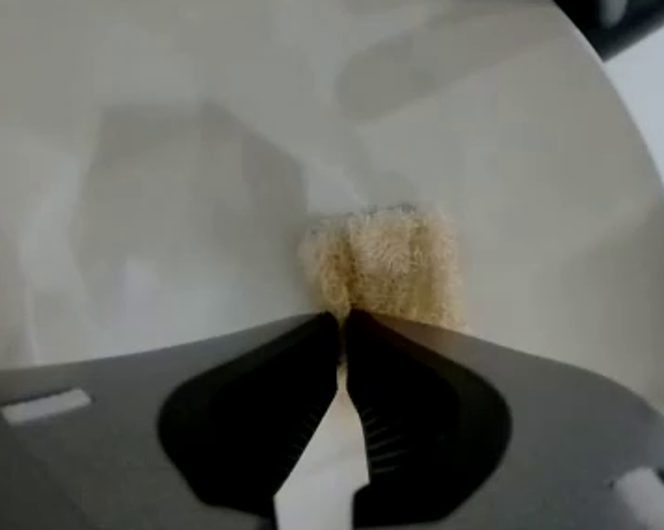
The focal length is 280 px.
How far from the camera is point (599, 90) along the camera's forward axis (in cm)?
5.4

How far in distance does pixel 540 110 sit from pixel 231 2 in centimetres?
11.6

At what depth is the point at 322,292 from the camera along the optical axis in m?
0.120

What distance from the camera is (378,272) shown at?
117 millimetres

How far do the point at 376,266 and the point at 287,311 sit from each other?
41mm

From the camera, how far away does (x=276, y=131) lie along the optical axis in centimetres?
9.2

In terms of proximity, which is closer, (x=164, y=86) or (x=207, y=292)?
(x=164, y=86)

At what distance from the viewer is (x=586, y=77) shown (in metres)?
0.054

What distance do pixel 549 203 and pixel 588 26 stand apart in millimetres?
62

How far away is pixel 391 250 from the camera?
0.115 metres

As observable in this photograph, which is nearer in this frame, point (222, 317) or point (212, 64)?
point (212, 64)

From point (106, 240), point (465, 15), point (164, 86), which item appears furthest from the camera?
point (106, 240)

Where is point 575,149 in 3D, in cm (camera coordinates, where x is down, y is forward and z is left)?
(-3.2, 6.8, -8.0)

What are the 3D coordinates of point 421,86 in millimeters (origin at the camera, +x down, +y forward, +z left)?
(-59, 78, -31)

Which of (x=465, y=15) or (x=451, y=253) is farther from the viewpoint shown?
(x=451, y=253)

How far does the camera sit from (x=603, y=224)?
0.073 meters

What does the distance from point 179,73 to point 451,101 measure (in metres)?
0.102

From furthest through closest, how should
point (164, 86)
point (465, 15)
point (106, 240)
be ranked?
1. point (106, 240)
2. point (164, 86)
3. point (465, 15)

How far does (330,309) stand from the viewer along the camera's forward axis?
0.121 m

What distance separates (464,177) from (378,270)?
5.1cm

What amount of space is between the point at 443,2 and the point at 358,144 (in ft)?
0.194

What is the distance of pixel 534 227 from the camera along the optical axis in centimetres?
8.6

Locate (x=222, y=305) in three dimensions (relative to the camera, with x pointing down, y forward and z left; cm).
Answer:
(1.9, 12.0, 4.6)
